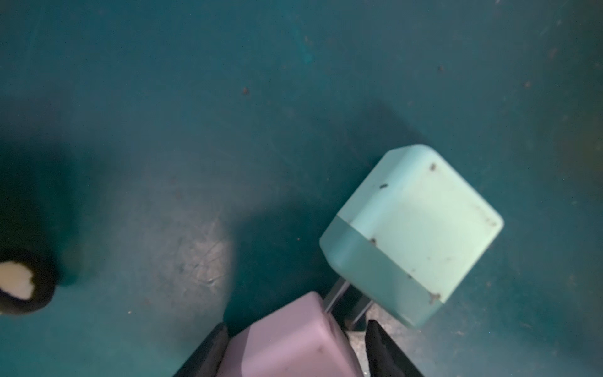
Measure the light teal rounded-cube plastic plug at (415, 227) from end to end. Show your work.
True span ≈ 4.5 cm
Endpoints: (363, 292), (458, 174)
Span in the image = √((458 − 363)² + (292 − 174)²) = 151 px
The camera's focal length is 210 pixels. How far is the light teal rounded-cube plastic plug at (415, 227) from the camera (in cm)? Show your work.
Distance = focal length × true span ÷ span in the image = 210 × 4.5 ÷ 151 = 6.3 cm
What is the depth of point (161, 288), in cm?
9.2
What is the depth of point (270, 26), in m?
0.075
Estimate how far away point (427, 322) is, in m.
0.099
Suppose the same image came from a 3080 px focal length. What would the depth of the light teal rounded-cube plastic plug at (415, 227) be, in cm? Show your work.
Distance = focal length × true span ÷ span in the image = 3080 × 4.5 ÷ 151 = 91.8 cm
